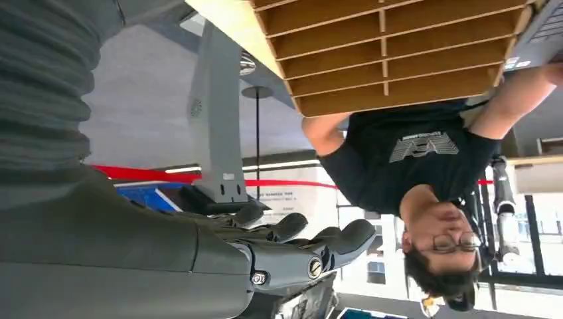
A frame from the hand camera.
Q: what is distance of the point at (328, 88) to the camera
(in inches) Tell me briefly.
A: Seen from the camera, the point at (328, 88) lies at a depth of 11.3 inches.
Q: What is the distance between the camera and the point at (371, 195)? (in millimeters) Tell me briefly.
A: Along the camera's viewing axis, the point at (371, 195) is 866 millimeters out.
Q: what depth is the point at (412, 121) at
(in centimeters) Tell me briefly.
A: The z-distance from the camera to the point at (412, 121) is 85.1 centimeters.
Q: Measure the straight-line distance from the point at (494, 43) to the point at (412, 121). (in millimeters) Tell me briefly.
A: Straight-line distance, the point at (494, 43) to the point at (412, 121): 647 millimeters.
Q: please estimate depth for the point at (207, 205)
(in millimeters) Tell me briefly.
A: The camera sees the point at (207, 205) at a depth of 1310 millimeters.
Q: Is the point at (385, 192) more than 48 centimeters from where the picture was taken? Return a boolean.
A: true
